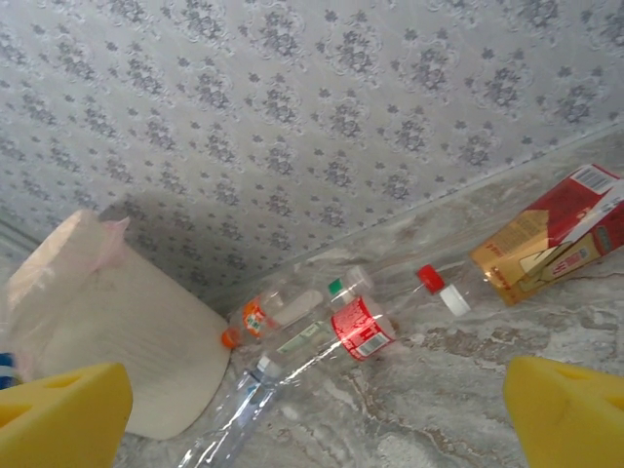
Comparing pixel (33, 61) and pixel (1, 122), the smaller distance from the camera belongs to pixel (33, 61).
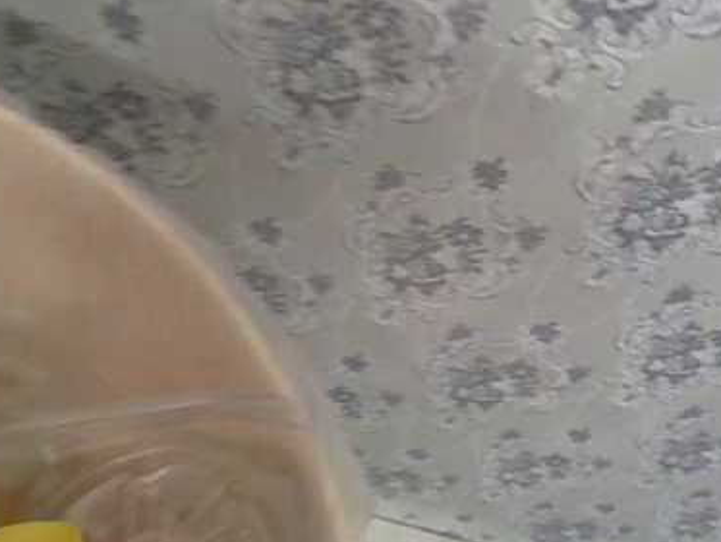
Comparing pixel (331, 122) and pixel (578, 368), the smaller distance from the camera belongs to pixel (331, 122).
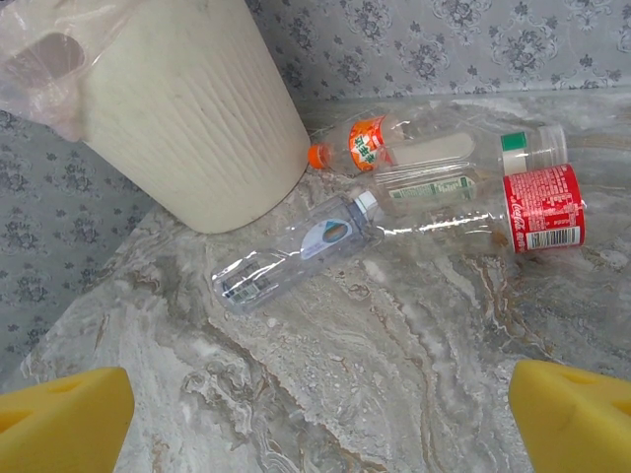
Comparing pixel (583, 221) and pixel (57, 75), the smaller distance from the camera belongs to pixel (583, 221).
